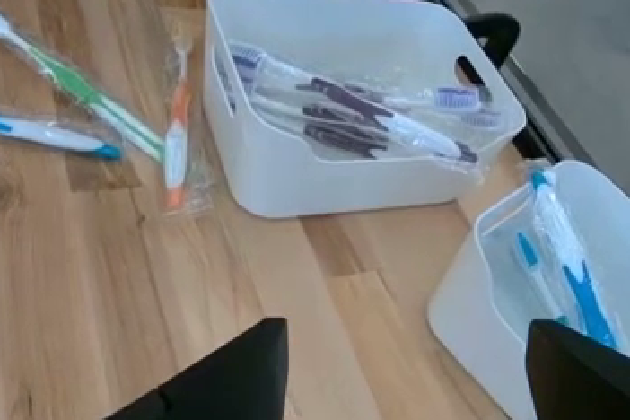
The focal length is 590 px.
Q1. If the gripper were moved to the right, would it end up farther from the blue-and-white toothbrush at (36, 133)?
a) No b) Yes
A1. b

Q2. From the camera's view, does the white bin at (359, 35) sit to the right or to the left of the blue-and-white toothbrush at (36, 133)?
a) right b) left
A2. a

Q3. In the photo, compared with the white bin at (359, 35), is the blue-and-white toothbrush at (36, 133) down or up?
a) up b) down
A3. b

